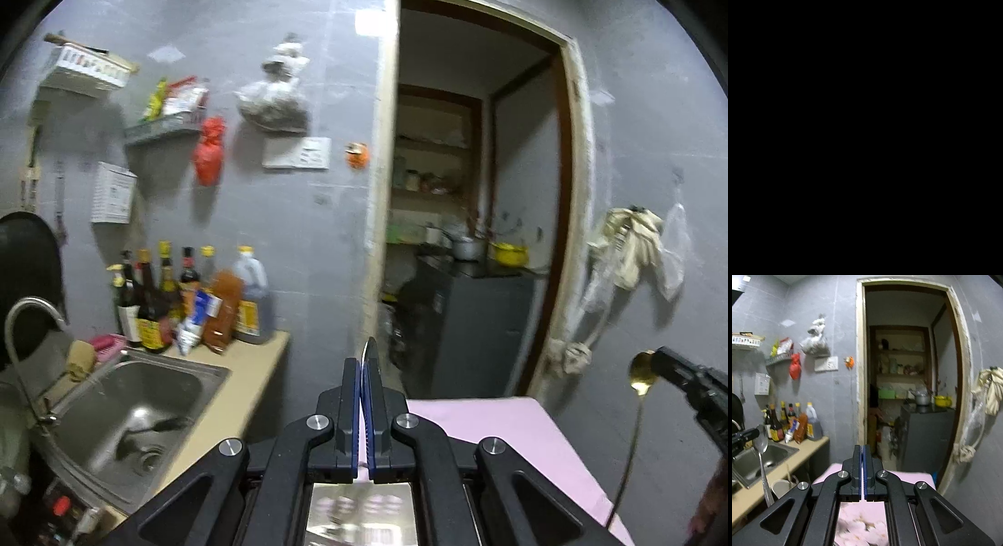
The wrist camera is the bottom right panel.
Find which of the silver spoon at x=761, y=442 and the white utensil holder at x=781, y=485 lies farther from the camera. white utensil holder
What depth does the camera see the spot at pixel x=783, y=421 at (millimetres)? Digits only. 800
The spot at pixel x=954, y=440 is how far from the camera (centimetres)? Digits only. 76.6
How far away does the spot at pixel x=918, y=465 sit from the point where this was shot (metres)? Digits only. 1.183
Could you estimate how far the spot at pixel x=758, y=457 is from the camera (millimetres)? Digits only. 589
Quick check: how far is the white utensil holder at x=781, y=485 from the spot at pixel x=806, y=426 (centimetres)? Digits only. 55.1
